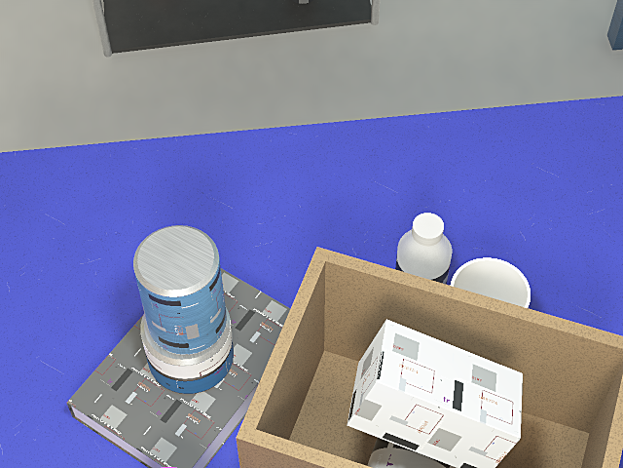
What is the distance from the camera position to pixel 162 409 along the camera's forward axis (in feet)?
3.573

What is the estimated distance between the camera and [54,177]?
1291 millimetres

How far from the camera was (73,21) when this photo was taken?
2552 millimetres

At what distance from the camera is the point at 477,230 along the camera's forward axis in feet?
4.093

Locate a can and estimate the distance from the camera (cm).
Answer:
(181, 289), 95.4 cm

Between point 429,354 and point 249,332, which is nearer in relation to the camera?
point 429,354

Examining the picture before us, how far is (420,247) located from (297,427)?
0.703ft

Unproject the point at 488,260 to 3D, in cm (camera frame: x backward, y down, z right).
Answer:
(-109.2, 2.6, 17.1)

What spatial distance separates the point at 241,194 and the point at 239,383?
0.257 meters

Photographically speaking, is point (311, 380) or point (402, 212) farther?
point (402, 212)

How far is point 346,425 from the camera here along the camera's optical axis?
1.111 metres

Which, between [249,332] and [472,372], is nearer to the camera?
[472,372]

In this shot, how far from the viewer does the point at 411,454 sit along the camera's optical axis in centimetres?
100.6

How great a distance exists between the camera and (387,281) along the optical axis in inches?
39.86

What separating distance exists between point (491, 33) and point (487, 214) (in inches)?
53.29

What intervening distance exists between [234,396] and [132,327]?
5.17 inches

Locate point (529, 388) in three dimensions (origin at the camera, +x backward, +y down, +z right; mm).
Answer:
(-1078, 147, 208)

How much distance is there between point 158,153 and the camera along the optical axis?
4.300 feet
